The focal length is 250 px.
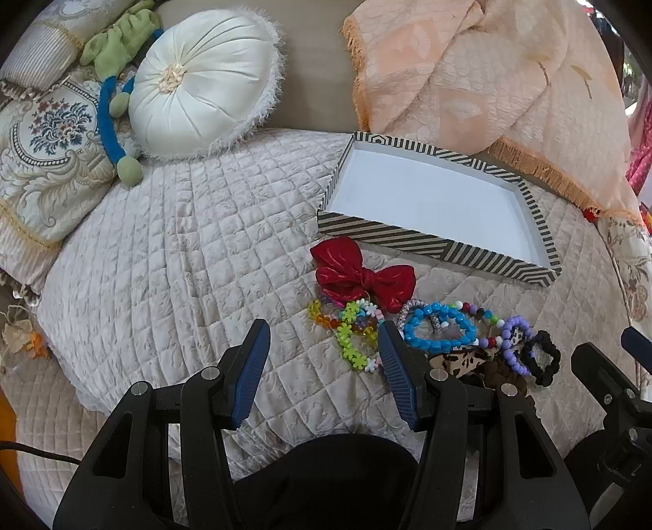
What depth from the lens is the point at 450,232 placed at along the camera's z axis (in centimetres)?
29.4

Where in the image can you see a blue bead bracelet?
(437, 345)

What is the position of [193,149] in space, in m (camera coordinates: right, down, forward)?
(-0.251, -0.229, 0.403)

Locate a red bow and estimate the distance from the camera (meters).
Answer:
(358,275), 0.234 meters

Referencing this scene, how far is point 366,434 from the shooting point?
16.9cm

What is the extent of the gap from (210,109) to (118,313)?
0.368 meters

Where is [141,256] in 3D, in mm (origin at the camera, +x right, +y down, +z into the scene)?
(-248, -15, 279)

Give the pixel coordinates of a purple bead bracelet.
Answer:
(513, 343)

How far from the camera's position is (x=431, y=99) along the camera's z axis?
0.377 m

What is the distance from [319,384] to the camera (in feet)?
0.633

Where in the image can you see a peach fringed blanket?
(488, 73)

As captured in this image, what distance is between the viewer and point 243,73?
1.099 feet

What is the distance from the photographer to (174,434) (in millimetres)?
164

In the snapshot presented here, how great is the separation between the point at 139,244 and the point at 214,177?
6.70 inches

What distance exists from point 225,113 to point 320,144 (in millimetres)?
192

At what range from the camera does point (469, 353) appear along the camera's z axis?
170 millimetres

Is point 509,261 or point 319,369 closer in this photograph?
point 319,369

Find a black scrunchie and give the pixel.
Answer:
[543,359]

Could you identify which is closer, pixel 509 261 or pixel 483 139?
pixel 509 261

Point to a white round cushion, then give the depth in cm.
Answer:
(203,82), 33.2 cm

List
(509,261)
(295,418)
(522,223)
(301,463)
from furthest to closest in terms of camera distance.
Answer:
1. (522,223)
2. (509,261)
3. (295,418)
4. (301,463)

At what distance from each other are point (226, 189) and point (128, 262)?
0.185 meters

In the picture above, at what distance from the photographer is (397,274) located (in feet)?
0.792
